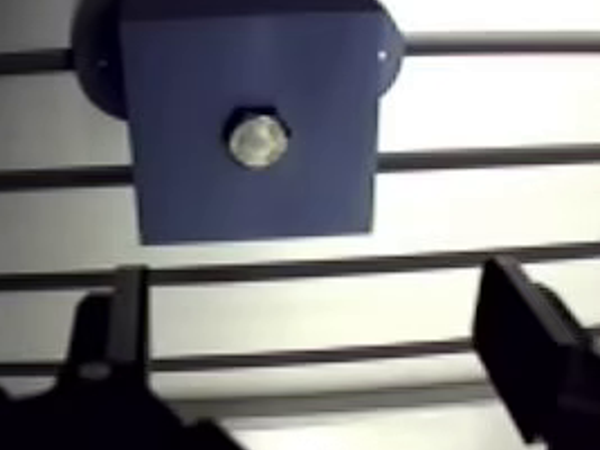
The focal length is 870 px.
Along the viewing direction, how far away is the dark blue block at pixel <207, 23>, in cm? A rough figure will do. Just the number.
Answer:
24
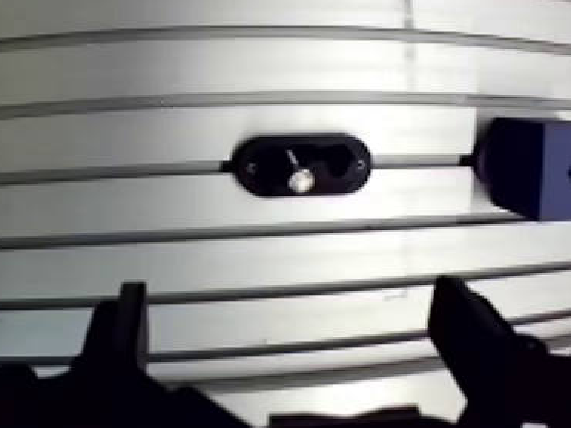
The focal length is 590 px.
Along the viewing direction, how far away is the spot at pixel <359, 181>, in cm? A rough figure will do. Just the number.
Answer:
45
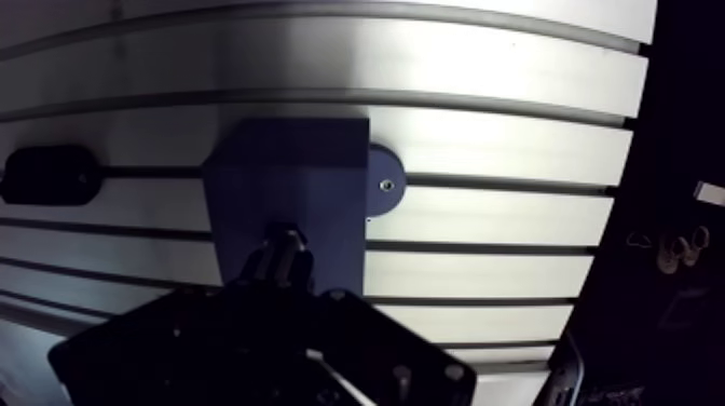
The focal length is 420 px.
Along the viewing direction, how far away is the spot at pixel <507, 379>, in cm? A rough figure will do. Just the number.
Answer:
33
